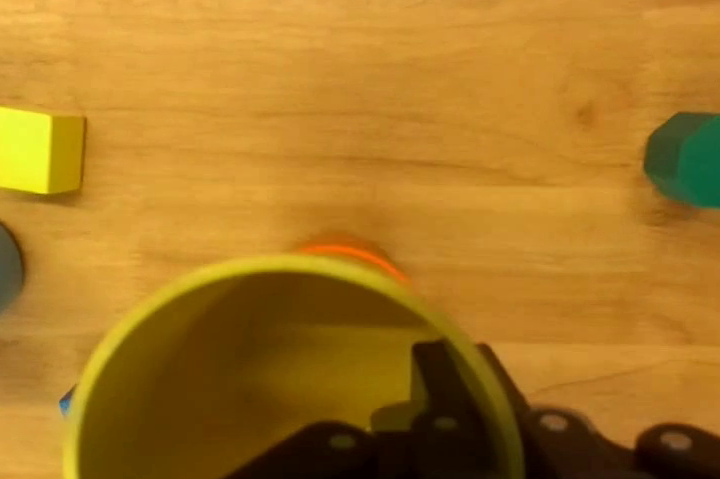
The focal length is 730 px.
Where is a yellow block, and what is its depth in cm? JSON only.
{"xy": [32, 140], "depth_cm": 31.5}
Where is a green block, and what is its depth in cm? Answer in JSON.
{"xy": [709, 150], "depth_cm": 29.4}
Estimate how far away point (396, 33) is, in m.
0.323
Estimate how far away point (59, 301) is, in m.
0.367
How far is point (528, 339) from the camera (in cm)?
36.0
